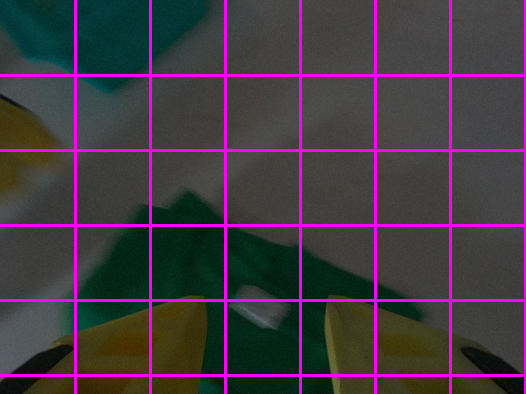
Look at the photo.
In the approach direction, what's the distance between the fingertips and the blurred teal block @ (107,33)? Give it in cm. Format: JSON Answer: {"result_cm": 33.8}
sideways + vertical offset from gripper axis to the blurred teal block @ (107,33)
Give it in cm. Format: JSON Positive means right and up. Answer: {"right_cm": -17.9, "up_cm": 7.5}
